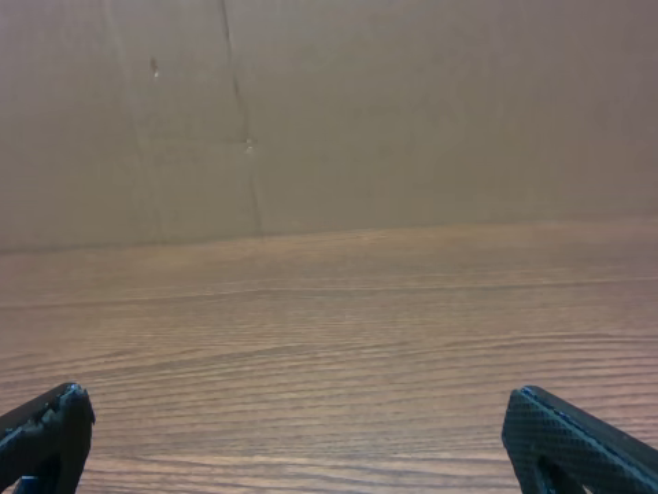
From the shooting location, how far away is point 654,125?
0.563 metres

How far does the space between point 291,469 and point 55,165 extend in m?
0.543

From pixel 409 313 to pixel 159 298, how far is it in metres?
0.282

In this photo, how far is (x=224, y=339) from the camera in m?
0.426

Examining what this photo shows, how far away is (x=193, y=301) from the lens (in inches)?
19.45

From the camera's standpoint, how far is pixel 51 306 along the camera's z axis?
0.507 meters

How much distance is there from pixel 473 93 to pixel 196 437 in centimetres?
48.4

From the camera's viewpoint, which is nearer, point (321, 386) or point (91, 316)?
point (321, 386)

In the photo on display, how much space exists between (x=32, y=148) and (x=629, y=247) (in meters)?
0.775

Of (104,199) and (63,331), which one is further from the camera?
(104,199)

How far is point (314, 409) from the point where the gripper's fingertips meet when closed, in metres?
0.261

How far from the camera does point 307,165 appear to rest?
59.6 cm

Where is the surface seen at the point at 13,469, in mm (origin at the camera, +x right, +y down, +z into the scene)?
(-50, 35, 67)

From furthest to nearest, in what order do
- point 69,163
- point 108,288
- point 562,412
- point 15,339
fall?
point 69,163
point 108,288
point 15,339
point 562,412

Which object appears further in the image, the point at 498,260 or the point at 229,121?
the point at 229,121

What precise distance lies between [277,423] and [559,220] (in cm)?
47.7

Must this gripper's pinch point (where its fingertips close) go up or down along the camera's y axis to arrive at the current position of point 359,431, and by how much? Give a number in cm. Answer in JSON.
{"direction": "down", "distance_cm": 9.7}

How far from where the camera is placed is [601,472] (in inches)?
2.76

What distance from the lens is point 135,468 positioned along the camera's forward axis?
0.299 meters

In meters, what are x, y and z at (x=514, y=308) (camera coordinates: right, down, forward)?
(0.178, 0.059, 0.441)

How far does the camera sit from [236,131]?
577 mm

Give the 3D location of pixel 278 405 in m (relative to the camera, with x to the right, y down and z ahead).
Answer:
(-0.040, 0.124, 0.346)

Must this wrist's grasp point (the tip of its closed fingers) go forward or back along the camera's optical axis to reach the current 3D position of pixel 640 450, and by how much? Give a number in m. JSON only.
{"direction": "back", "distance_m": 0.027}

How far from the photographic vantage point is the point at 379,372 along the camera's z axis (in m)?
0.371

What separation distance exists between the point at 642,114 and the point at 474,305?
0.336 meters

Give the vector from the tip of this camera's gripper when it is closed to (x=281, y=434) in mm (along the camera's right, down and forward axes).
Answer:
(-28, 101, 225)

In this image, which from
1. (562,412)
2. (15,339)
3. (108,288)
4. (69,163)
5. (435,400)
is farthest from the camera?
(69,163)
